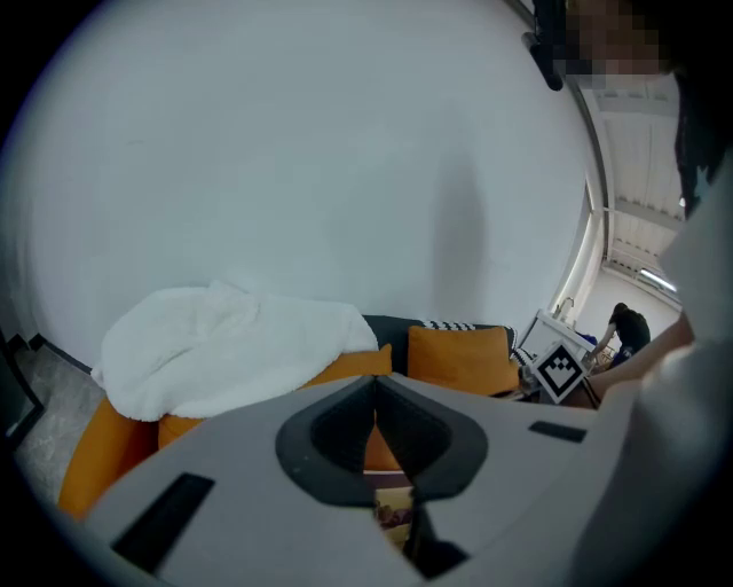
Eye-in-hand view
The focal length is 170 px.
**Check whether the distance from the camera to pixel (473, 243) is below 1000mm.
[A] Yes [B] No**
A

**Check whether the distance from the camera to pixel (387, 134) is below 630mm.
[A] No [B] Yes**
B

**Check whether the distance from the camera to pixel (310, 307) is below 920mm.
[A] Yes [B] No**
A

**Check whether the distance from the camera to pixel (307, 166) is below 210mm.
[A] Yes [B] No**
B

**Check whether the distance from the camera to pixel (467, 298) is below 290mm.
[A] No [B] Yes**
A

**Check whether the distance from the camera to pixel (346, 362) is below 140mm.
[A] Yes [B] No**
B

